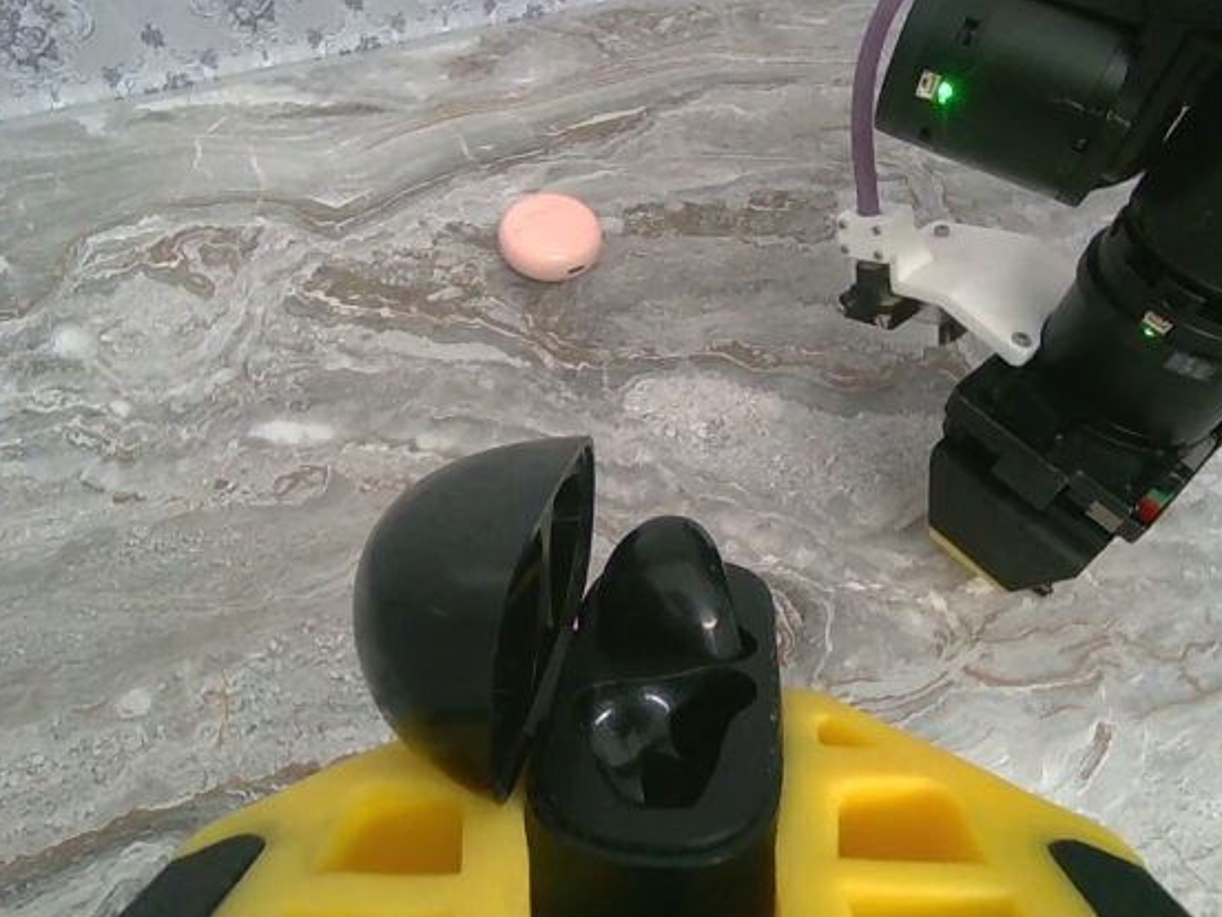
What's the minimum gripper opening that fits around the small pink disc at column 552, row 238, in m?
Somewhere near 0.048m.
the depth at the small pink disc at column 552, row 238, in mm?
Close to 407mm.
